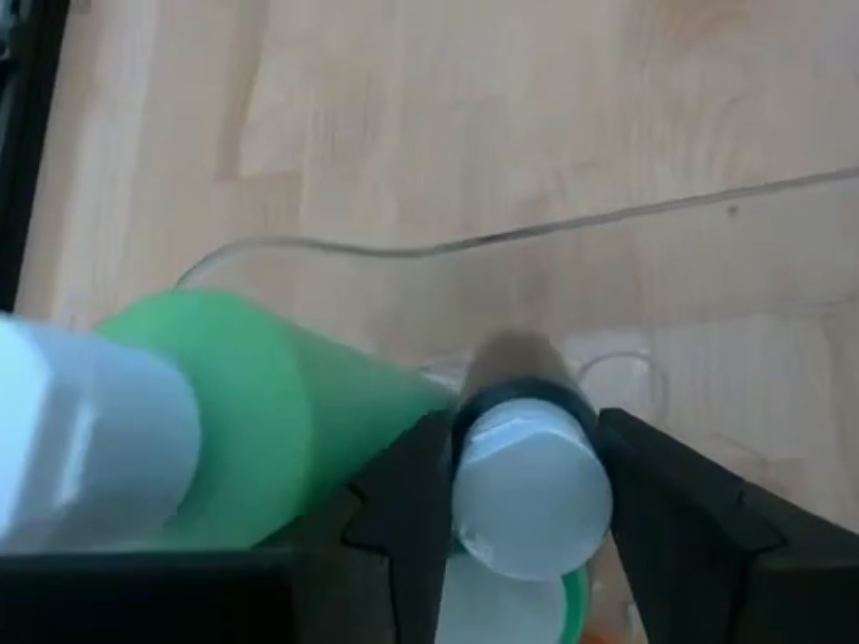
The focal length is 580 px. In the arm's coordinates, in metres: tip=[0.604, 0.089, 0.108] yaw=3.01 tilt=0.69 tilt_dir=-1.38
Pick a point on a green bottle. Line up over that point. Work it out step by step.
Green bottle: at (231, 421)
Spot straight below the gripper: (521, 428)
Error right in the image ≈ -0.028 m
Error up in the image ≈ -0.004 m
Image right, in the arm's axes = (cos(yaw), sin(yaw)) = (cos(3.01), sin(3.01)) = (-0.991, 0.131)
Image up, in the arm's axes = (-sin(yaw), cos(yaw)) = (-0.131, -0.991)
Move = error right × image right + error up × image up = -0.028 × (-0.991, 0.131) + (-0.004) × (-0.131, -0.991) = (0.028, 0.000) m
New position = tip + move = (0.604, 0.089) + (0.028, 0.000) = (0.632, 0.089) m
Distance to move = √(0.028² + 0.000²) = 0.028 m
Lined up before the move (within 0.02 m)? 0.028 ≥ 0.02, so no
